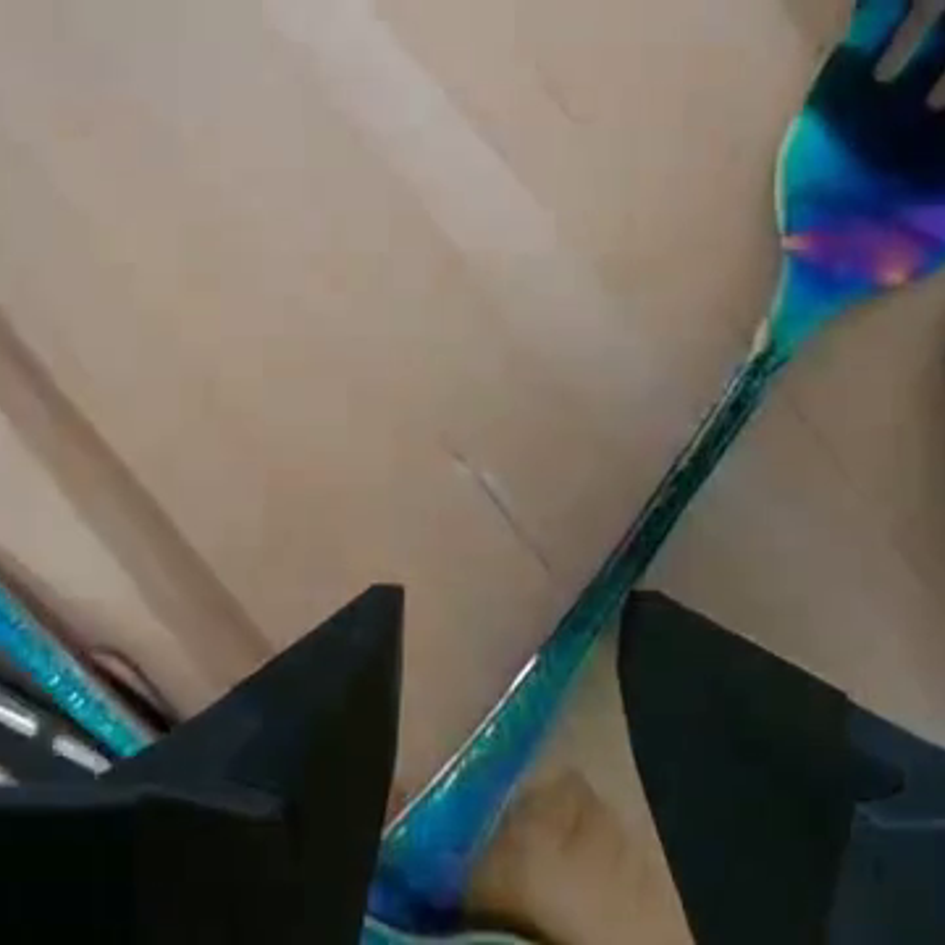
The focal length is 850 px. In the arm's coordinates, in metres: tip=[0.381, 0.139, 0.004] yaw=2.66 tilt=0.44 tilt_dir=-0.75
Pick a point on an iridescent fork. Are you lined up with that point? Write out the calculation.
Iridescent fork: at (825, 290)
Where the gripper would land: (532, 611)
Error right in the picture ~ 0.033 m
Error up in the picture ~ 0.043 m
Picture right, in the arm's axes = (cos(yaw), sin(yaw)) = (cos(2.66), sin(2.66)) = (-0.886, 0.463)
Picture up, in the arm's axes = (-sin(yaw), cos(yaw)) = (-0.463, -0.886)
Move = error right * picture right + error up * picture up = 0.033 * (-0.886, 0.463) + 0.043 * (-0.463, -0.886) = (-0.049, -0.023) m
New position = tip + move = (0.381, 0.139) + (-0.049, -0.023) = (0.332, 0.116) m
Distance to move = sqrt((-0.049)**2 + (-0.023)**2) = 0.054 m
Lined up (within 0.02 m)? 0.054 >= 0.02, so no
